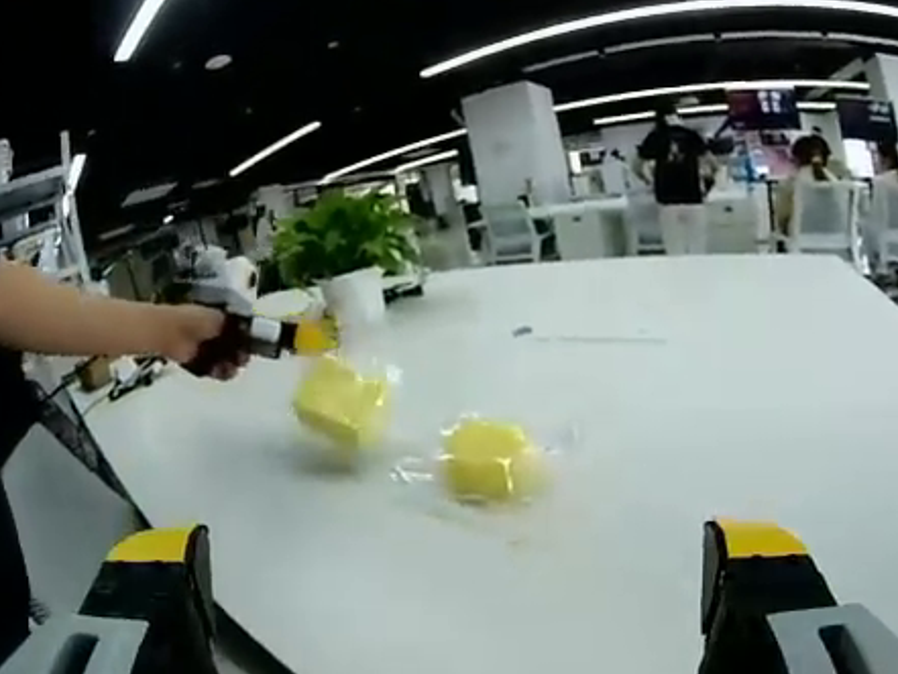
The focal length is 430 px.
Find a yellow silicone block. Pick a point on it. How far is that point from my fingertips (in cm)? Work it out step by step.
Where the fingertips would meet: pixel (490, 516), depth ~ 12.8 cm
Yellow silicone block: pixel (341, 404), depth ~ 42.5 cm
Ahead = object depth - fingertip depth = 42.5 - 12.8 = 29.7 cm
Right of the fingertips ~ -12.7 cm
Down from the fingertips ~ 0.9 cm
Straight-line distance = sqrt(ahead**2 + right**2 + down**2) = sqrt(29.7**2 + (-12.7)**2 + 0.9**2) = 32.3 cm
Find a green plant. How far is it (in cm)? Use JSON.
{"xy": [345, 235], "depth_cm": 90.4}
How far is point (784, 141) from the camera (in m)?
2.276
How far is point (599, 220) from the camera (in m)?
3.062
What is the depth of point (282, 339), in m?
0.444
